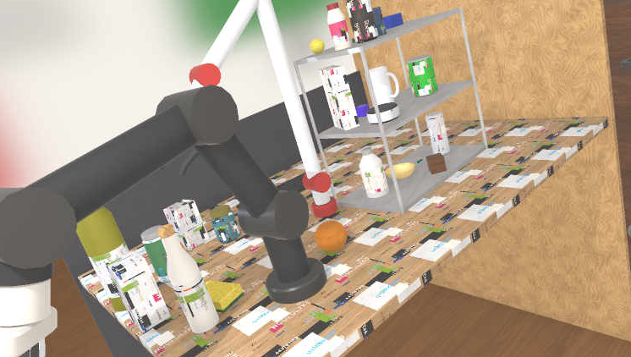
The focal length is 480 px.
Q1. What's the straight distance from the can near 386,112 over to the surface at 453,162?
A1. Looks like 0.33 metres.

Q2. At what distance from the camera does the jar near 361,16 appear?
A2. 1.17 metres or so.

Q3. Depth to the block near 392,20, please.
A3. Around 1.41 metres.

Q4. what is distance of the surface at 115,280 to the camera
A4. Looks like 1.05 metres.

Q5. Determine whether the surface at 151,321 is located at a distance greater than 0.6 metres from the camera. (Y/N)
A5. Y

Q6. Of the surface at 337,165 and the surface at 489,171, which one is farther from the camera?
A6. The farther one is the surface at 337,165.

Q7. Given the surface at 453,162 and the can near 386,112, return the one closer to the camera.
A7. Looks like the can near 386,112.

Q8. The surface at 499,262 is how far from the camera?
A8. Depth: 2.03 metres.

